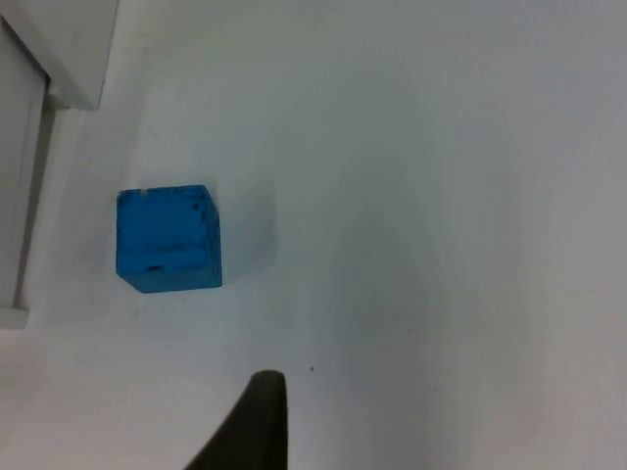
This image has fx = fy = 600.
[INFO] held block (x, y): not in the image
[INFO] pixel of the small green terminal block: not in frame
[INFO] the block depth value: 330 millimeters
